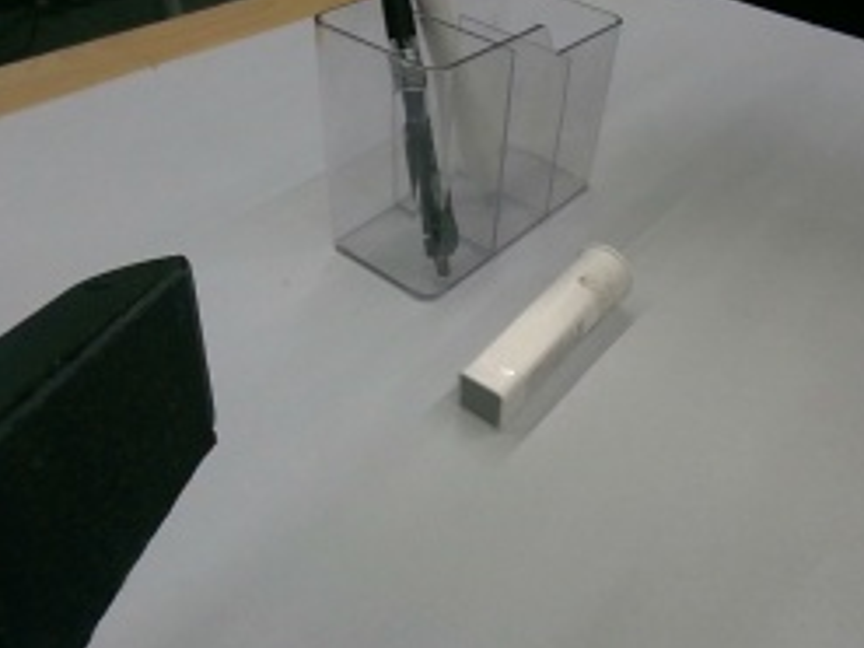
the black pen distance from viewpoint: 25.2 centimetres
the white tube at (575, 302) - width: 2.0 centimetres
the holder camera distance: 28.0 centimetres
